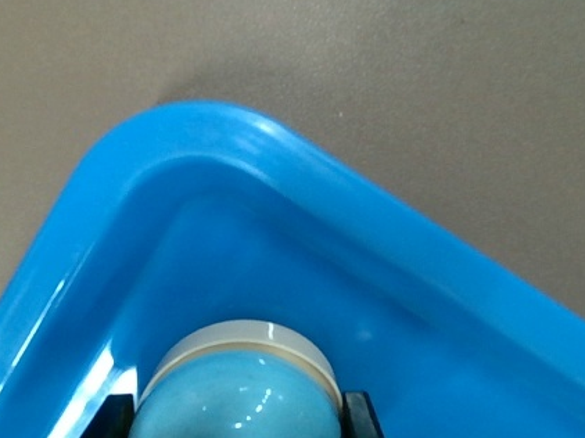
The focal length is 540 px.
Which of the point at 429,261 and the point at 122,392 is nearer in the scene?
the point at 429,261

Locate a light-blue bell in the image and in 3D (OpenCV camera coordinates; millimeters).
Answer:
[241,405], at (-12, 44, 127)

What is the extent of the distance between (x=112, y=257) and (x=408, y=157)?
8.7 centimetres

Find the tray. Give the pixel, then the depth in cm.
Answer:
(61,287), 12.7 cm

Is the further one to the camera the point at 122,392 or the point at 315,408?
the point at 122,392

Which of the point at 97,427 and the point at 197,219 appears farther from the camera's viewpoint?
the point at 197,219

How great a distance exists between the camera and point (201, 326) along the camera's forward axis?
16.1cm

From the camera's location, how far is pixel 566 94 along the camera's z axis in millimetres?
157

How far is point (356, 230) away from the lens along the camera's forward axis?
0.129 m

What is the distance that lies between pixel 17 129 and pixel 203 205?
0.195 ft

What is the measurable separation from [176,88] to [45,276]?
0.211 ft

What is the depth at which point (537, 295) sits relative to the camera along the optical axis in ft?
0.430

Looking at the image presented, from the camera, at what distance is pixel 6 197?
0.515 feet

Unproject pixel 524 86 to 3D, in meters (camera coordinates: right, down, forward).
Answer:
(0.067, -0.038, 0.156)

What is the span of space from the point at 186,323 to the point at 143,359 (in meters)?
0.017

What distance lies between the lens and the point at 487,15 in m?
0.153

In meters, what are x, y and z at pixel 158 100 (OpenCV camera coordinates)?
(-0.039, -0.034, 0.154)

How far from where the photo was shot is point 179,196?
14.7 cm

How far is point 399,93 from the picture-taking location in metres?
0.156
